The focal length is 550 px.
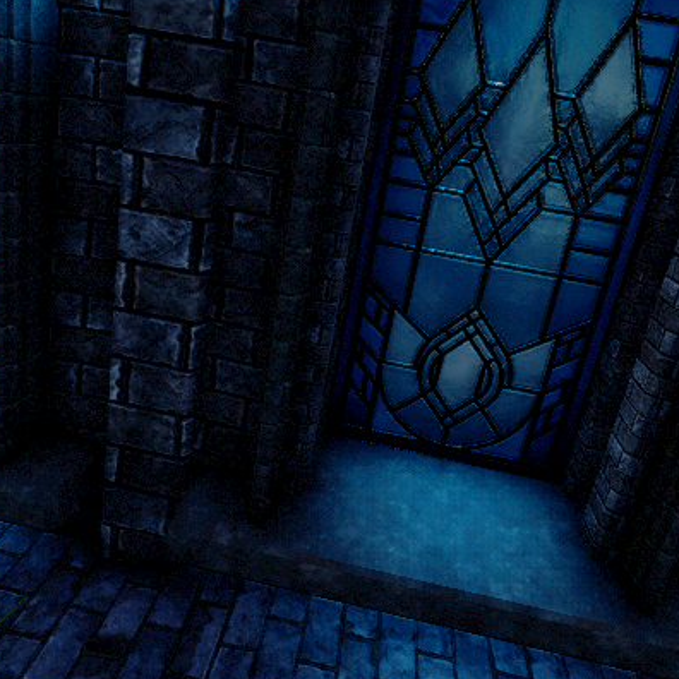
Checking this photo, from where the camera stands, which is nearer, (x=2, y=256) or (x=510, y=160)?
(x=2, y=256)

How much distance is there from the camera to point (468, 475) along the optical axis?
3115 mm

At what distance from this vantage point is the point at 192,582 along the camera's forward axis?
3084 millimetres

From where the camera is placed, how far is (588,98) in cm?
237

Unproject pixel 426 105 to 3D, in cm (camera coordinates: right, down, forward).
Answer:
(41, -111, 246)

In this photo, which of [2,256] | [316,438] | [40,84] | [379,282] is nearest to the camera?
[40,84]

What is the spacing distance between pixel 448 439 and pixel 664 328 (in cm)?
126

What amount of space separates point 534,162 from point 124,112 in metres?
1.88

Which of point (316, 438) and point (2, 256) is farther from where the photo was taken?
point (316, 438)

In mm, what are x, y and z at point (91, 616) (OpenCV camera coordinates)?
(-1177, 1280, 2818)

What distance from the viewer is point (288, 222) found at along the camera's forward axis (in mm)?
2100

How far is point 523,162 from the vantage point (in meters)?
2.51

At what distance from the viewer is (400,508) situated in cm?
286

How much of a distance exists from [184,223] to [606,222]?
1970 millimetres

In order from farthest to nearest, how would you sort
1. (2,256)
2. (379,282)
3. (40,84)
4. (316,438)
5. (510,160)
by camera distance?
(316,438) > (379,282) > (510,160) > (2,256) > (40,84)

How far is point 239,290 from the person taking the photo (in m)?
2.51

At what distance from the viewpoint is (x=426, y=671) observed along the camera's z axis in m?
2.88

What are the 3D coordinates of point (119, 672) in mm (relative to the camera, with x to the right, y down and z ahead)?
(-957, 1413, 2615)

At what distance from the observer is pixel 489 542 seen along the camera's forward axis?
277 cm

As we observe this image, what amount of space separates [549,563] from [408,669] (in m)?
0.84

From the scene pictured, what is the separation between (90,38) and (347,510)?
2423 mm

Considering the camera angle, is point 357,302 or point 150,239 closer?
point 150,239

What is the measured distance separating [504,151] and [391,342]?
44.1 inches
